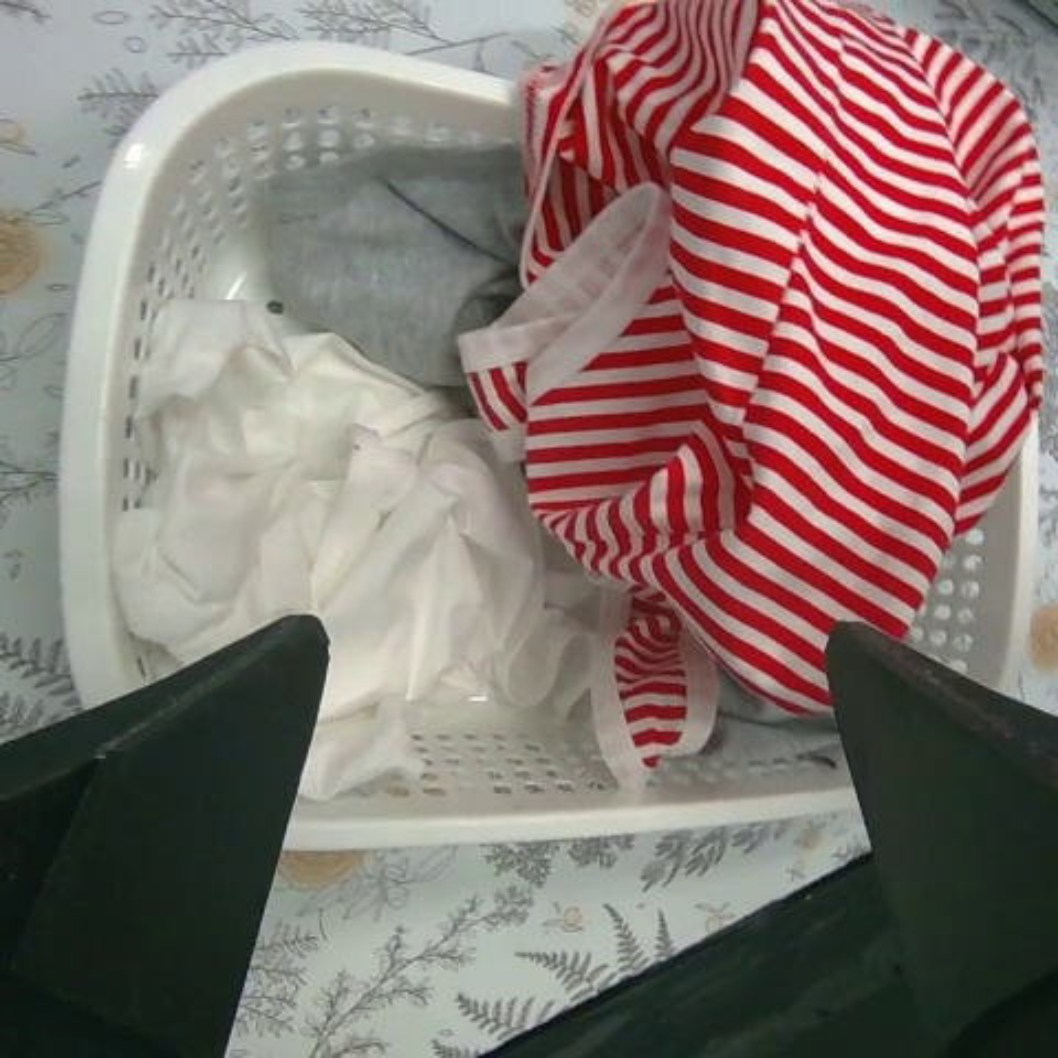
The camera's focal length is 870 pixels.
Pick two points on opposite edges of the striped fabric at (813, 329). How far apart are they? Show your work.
Actual size ≈ 19.4 cm
Opposite edges: (499, 443), (1040, 247)
Size in pixels = √((1040 − 499)² + (443 − 247)²) = 575 px
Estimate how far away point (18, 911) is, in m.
0.07
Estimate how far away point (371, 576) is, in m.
0.28
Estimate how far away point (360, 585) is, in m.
0.28
